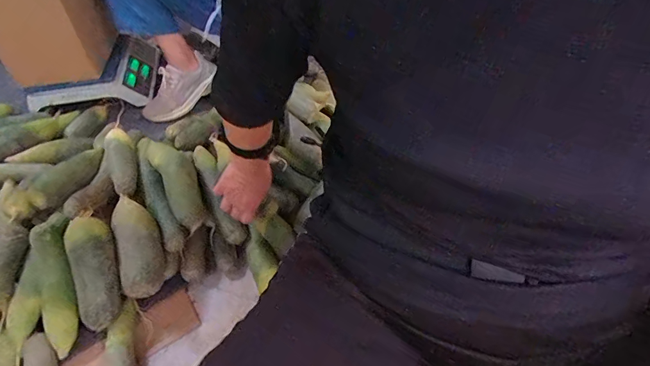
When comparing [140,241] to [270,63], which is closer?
[270,63]

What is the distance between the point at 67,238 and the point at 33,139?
459 mm

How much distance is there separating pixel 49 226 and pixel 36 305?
136mm

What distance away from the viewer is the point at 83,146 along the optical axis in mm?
1003

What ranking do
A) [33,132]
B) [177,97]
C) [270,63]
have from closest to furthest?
1. [270,63]
2. [33,132]
3. [177,97]

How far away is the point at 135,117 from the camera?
1.107m

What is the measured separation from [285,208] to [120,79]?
2.314 feet

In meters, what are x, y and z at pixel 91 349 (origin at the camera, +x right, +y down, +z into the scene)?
(-0.417, 0.298, 0.692)

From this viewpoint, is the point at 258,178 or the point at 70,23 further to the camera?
the point at 70,23

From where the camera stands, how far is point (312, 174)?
77.3 cm

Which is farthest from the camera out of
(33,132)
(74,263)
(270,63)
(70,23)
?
(70,23)

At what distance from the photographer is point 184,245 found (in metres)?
0.742

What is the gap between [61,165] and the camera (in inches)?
30.13

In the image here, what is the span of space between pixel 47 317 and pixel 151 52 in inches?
33.19

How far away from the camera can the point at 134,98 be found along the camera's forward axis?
45.35 inches

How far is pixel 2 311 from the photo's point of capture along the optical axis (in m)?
0.657

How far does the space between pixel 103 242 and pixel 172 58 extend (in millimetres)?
573

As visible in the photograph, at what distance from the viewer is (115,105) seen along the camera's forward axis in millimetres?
1108

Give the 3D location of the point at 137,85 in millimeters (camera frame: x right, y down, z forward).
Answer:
(-562, -291, 1157)

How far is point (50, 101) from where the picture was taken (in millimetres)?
1077

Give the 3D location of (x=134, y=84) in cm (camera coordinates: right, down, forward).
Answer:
(-56.8, -29.3, 115.0)

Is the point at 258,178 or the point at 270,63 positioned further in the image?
the point at 258,178

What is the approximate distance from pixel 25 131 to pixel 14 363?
0.544m
